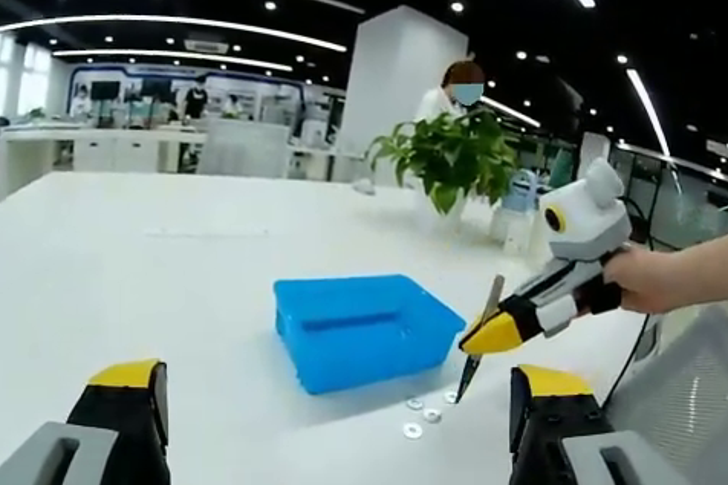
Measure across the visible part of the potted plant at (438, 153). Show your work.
Physical size ≈ 23.8 cm
Opposite edges: (421, 119), (464, 202)
Apparent size = √((464 − 421)² + (202 − 119)²) = 93 px
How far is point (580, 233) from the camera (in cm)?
20.9
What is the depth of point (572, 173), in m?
1.557
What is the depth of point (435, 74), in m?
3.058
